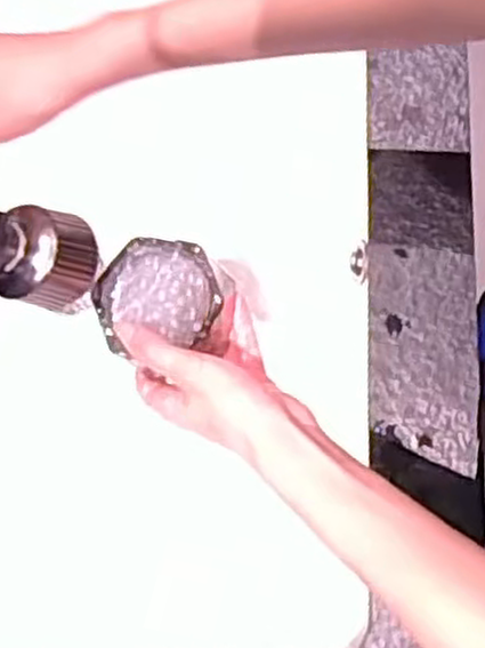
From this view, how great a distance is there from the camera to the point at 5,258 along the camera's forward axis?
0.443 metres

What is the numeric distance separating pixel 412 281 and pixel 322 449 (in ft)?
0.500

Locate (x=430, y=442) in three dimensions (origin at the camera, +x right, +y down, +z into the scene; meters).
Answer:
(0.119, 0.073, 0.551)

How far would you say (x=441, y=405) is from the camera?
1.812 ft

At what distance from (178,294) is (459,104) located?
226mm

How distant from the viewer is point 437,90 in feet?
1.849

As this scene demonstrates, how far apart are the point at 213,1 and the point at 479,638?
0.973 ft

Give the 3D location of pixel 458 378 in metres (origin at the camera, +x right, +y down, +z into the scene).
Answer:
(0.138, 0.034, 0.551)

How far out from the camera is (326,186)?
2.018ft

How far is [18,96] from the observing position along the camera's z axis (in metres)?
0.419

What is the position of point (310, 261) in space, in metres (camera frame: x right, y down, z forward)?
(0.051, -0.048, 0.640)

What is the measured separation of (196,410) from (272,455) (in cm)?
5.6

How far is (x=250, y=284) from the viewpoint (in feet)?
2.319

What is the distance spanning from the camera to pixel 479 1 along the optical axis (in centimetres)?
34.1

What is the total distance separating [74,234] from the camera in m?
0.460

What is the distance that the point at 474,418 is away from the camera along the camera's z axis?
55.0 cm

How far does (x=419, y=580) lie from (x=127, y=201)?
440 millimetres

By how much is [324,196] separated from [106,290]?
17.6 centimetres
